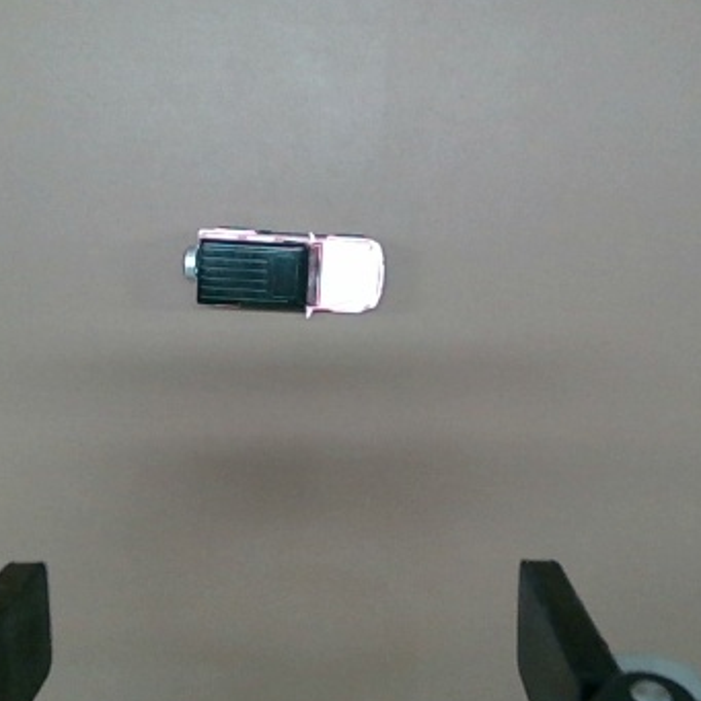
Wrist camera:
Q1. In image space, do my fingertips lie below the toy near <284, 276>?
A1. Yes

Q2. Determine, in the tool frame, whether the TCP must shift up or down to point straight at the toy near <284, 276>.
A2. Up

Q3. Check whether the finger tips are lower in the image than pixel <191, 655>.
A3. No

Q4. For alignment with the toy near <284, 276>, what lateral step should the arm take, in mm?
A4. Left 23 mm

